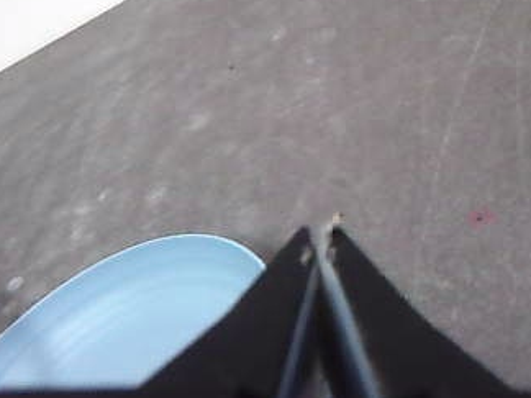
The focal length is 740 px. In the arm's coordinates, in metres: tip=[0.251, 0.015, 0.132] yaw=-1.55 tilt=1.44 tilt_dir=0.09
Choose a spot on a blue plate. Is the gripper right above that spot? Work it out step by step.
Blue plate: pixel (122, 318)
Going straight down, the gripper lands: below the picture
Offset right in the picture ≈ -0.166 m
Offset up in the picture ≈ 0.154 m
Picture right, in the arm's axes = (cos(yaw), sin(yaw)) = (cos(-1.55), sin(-1.55)) = (0.021, -1.000)
Picture up, in the arm's axes = (-sin(yaw), cos(yaw)) = (1.000, 0.021)
Move = offset right × picture right + offset up × picture up = -0.166 × (0.021, -1.000) + 0.154 × (1.000, 0.021) = (0.151, 0.169) m
New position = tip + move = (0.251, 0.015) + (0.151, 0.169) = (0.402, 0.184) m
Length of the move = √(0.151² + 0.169²) = 0.227 m
Lined up (within 0.02 m)? 0.227 ≥ 0.02, so no
